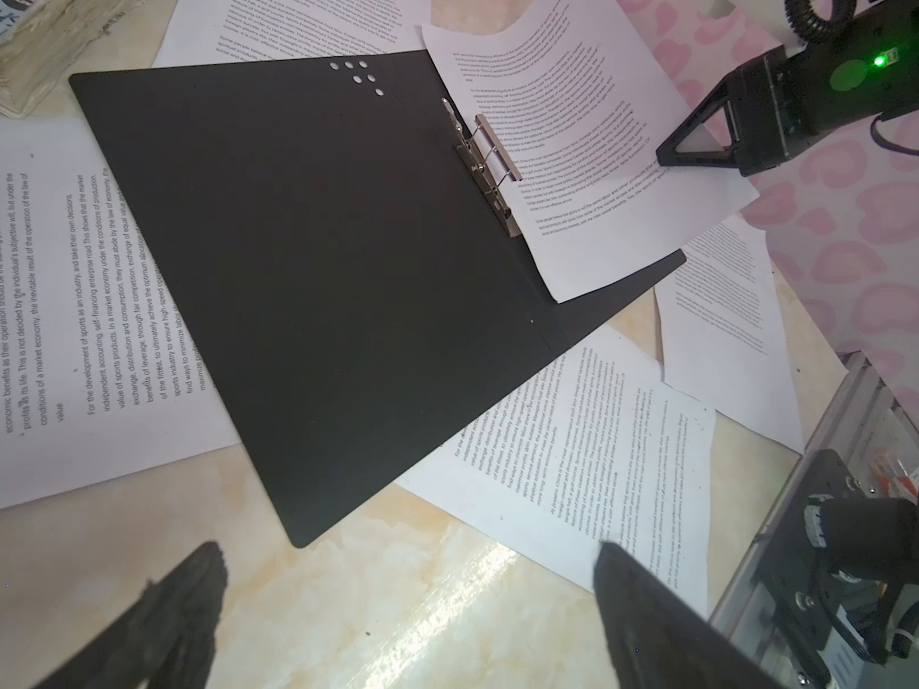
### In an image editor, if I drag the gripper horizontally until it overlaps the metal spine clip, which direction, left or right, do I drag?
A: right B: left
A

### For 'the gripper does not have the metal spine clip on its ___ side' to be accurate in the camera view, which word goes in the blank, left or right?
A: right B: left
B

